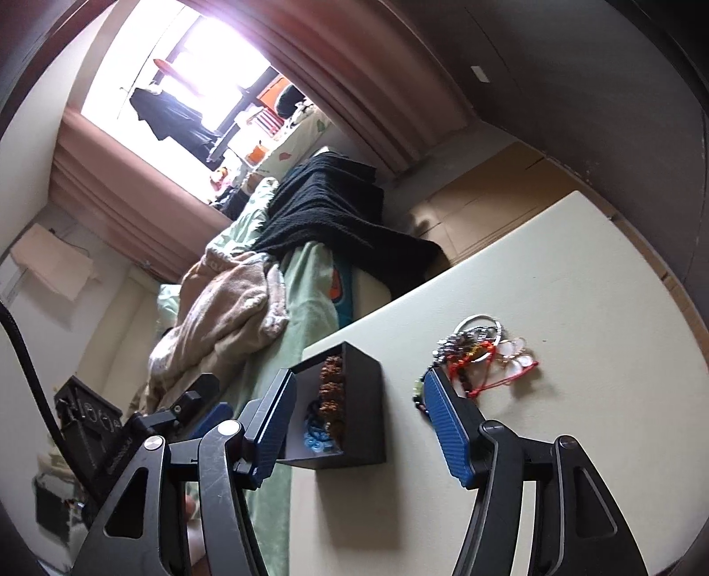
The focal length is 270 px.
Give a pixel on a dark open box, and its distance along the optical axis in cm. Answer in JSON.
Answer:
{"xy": [359, 398], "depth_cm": 23.9}

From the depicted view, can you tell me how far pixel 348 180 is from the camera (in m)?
1.009

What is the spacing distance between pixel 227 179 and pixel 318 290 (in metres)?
2.220

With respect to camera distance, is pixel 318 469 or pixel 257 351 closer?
pixel 318 469

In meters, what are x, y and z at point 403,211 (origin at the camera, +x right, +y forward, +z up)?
(0.220, 1.257, 0.452)

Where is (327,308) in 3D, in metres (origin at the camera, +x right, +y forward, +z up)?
(-0.062, 0.545, -0.007)

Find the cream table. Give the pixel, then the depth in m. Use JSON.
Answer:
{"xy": [553, 288], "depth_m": 0.193}

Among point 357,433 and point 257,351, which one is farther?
point 257,351

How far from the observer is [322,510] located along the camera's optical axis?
0.230 meters

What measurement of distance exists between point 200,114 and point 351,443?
8.376 feet

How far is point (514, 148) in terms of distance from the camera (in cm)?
91.8

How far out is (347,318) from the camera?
24.79 inches

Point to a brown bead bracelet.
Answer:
(330, 390)

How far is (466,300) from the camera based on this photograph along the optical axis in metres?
0.259

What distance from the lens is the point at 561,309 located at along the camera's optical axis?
18.0 centimetres

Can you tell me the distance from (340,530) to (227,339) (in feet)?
1.376

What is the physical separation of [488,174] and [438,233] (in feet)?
1.184

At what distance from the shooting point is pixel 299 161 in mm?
1441

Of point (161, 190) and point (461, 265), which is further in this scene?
point (161, 190)

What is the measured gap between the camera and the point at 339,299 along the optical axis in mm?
641
